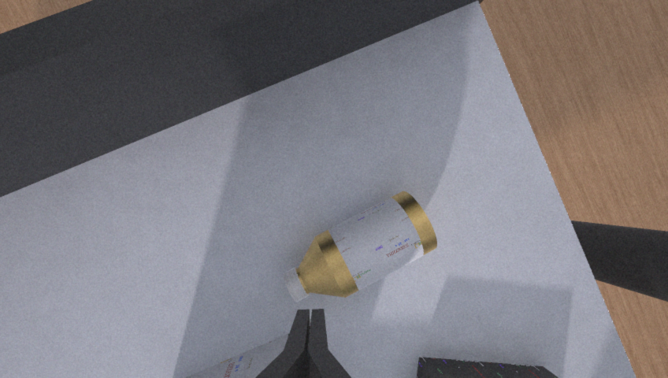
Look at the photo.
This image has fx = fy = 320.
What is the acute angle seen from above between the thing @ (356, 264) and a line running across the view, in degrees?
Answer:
27
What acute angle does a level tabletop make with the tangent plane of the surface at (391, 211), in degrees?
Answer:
48
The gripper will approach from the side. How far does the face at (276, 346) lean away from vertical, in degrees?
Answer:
0
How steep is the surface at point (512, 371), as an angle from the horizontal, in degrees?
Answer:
90
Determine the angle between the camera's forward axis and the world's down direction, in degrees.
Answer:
6
